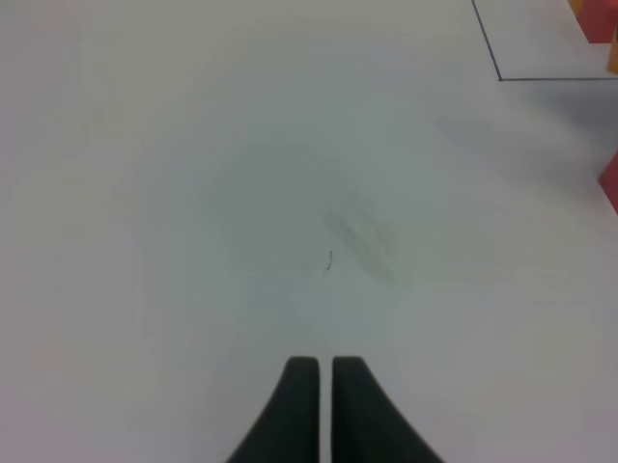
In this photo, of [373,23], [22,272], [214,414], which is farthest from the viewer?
[373,23]

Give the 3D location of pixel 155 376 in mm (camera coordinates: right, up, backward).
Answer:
(-86, -84, -334)

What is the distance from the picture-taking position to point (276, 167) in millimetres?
422

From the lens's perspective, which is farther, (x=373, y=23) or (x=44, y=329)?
(x=373, y=23)

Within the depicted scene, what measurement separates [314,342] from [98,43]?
320mm

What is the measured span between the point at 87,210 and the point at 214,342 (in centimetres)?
13.3

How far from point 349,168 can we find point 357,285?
9.5cm

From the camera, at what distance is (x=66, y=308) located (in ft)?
1.17

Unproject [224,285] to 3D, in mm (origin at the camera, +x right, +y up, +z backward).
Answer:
(-52, -36, -368)

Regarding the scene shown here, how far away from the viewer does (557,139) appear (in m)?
0.44

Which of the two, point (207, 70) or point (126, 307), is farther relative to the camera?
point (207, 70)

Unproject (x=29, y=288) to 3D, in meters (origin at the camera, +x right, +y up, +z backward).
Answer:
(-0.171, -0.037, -0.364)

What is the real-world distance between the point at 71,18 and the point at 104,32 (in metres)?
0.04

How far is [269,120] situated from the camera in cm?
44.8

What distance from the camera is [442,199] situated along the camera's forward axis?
1.339 feet

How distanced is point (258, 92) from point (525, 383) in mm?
286

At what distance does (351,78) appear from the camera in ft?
1.56

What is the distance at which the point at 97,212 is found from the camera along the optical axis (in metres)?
0.40

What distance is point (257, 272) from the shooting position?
37.3cm

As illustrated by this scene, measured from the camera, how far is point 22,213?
0.40 m

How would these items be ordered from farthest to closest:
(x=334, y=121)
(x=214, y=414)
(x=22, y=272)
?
(x=334, y=121) → (x=22, y=272) → (x=214, y=414)

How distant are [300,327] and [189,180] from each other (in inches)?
5.37
